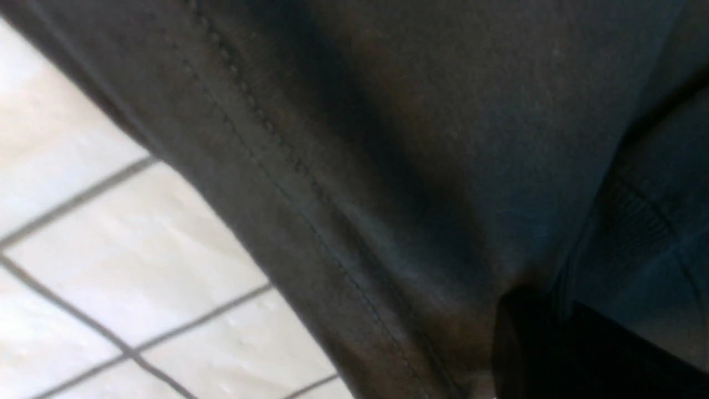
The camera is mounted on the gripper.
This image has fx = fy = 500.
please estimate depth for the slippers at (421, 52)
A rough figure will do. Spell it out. slippers not visible
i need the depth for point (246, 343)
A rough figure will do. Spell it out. one hundred twenty-eight millimetres
